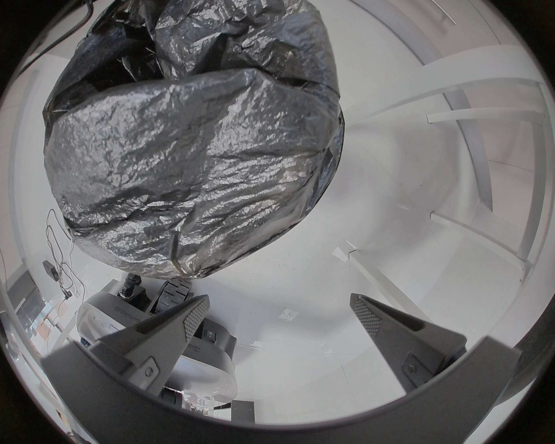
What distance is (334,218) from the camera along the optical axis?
352mm

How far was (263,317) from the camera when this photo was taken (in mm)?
445

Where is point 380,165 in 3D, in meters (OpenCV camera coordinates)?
(0.262, -0.145, 0.317)

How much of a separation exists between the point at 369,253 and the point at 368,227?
8.7cm

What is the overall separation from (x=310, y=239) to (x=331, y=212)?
0.084m

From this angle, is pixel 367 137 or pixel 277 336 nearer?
pixel 367 137

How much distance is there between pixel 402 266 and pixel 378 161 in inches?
16.00

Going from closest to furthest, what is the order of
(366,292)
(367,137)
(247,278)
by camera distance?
1. (367,137)
2. (247,278)
3. (366,292)

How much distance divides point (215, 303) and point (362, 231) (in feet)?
1.568

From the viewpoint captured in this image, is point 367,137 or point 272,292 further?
point 272,292

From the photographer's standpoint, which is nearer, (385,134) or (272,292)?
(385,134)

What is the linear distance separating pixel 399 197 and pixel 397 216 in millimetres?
57

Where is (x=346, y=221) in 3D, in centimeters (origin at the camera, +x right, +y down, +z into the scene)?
(17.6, -0.3, 35.8)

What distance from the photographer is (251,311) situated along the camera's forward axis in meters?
0.430

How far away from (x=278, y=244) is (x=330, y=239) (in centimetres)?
13.4

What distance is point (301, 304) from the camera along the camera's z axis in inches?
17.51

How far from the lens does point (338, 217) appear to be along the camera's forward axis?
0.352 meters

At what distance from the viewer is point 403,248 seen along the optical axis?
0.418 m

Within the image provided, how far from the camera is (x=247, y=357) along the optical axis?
53.5cm

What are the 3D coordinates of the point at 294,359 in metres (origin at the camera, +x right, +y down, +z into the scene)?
(0.086, 0.677, 0.583)

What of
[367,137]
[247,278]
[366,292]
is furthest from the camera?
[366,292]

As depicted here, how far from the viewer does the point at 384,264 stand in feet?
1.405

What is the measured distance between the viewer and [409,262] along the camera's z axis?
1.474ft
